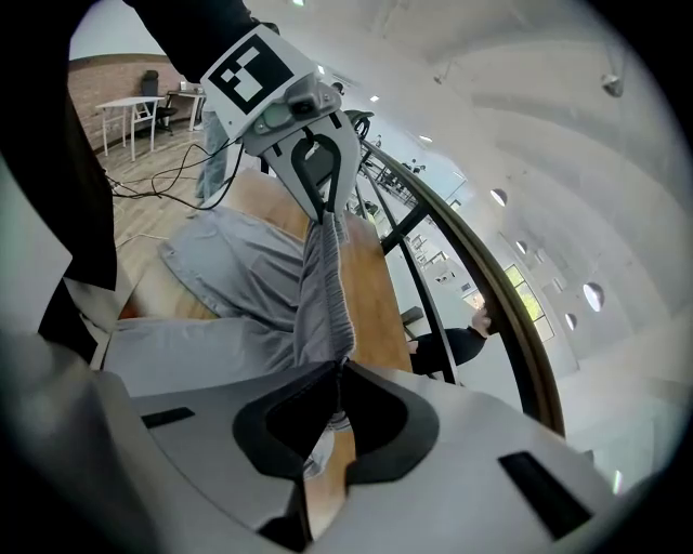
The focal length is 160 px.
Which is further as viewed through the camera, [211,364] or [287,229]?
[287,229]

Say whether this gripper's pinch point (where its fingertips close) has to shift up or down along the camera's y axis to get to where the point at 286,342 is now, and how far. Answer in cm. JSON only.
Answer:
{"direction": "down", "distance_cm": 5.1}

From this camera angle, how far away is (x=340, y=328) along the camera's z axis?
12.0 centimetres

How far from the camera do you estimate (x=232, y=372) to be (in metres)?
0.191

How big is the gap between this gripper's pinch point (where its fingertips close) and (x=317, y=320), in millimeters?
33

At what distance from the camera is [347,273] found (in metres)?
0.452

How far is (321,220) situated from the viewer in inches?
7.19

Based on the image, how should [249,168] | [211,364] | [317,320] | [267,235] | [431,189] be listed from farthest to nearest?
1. [431,189]
2. [249,168]
3. [267,235]
4. [211,364]
5. [317,320]

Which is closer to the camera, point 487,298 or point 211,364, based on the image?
point 211,364

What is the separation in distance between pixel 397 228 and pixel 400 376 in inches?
30.37

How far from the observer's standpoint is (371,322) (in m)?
0.394

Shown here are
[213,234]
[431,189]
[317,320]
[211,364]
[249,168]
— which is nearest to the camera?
[317,320]

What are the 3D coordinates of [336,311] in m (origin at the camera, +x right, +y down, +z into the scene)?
(-0.005, 0.023, 0.126)

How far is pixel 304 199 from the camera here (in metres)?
0.169

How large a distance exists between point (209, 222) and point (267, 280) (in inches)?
8.17

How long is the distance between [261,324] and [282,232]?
256 mm

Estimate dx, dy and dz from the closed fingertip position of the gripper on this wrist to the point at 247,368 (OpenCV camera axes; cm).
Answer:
(-13.3, 7.5, 9.7)

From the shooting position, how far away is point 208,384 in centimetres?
16.5

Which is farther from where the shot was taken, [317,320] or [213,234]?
[213,234]

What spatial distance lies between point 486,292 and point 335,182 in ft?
1.461

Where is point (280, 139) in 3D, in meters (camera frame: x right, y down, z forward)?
(-0.062, -0.144, 0.128)

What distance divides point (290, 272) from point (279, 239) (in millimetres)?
101

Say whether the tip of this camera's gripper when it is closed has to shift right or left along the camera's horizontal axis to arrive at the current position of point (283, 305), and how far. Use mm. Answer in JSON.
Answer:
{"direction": "left", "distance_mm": 109}

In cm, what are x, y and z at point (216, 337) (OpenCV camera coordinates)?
(-19.4, 8.5, 20.6)

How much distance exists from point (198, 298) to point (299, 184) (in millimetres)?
250

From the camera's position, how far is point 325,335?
12.1 centimetres

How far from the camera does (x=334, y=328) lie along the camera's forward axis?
121 millimetres
